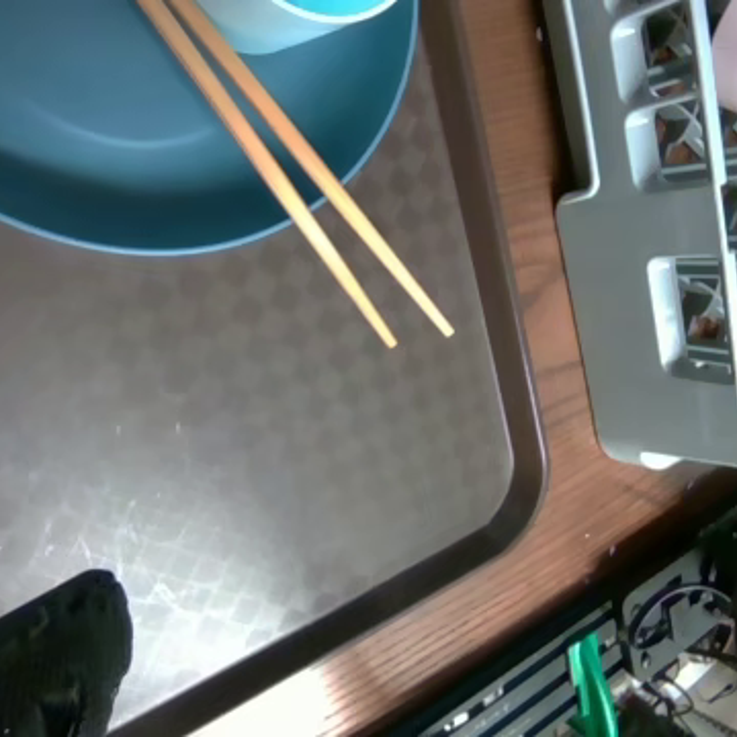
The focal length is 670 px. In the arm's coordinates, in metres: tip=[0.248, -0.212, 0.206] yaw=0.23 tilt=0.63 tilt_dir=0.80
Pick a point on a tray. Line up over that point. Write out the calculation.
Tray: at (146, 418)
Where the gripper would land: (158, 390)
Offset right in the picture ≈ -0.005 m
Offset up in the picture ≈ -0.011 m
Picture right, in the arm's axes = (cos(yaw), sin(yaw)) = (cos(0.23), sin(0.23)) = (0.974, 0.228)
Picture up, in the arm's axes = (-sin(yaw), cos(yaw)) = (-0.228, 0.974)
Move = offset right × picture right + offset up × picture up = -0.005 × (0.974, 0.228) + (-0.011) × (-0.228, 0.974) = (-0.002, -0.012) m
Goal = tip + move = (0.248, -0.212) + (-0.002, -0.012) = (0.246, -0.224) m
Length of the move = √((-0.002)² + (-0.012)²) = 0.012 m
Lined up before moving (within 0.02 m)? 0.012 < 0.02, so yes
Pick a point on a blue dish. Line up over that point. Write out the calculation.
Blue dish: at (27, 99)
Where the gripper would land: (158, 390)
Offset right in the picture ≈ -0.040 m
Offset up in the picture ≈ 0.110 m
Picture right, in the arm's axes = (cos(yaw), sin(yaw)) = (cos(0.23), sin(0.23)) = (0.974, 0.228)
Picture up, in the arm's axes = (-sin(yaw), cos(yaw)) = (-0.228, 0.974)
Move = offset right × picture right + offset up × picture up = -0.040 × (0.974, 0.228) + 0.110 × (-0.228, 0.974) = (-0.064, 0.098) m
Goal = tip + move = (0.248, -0.212) + (-0.064, 0.098) = (0.184, -0.114) m
Length of the move = √((-0.064)² + 0.098²) = 0.117 m
Lined up before moving (within 0.02 m)? 0.117 ≥ 0.02, so no
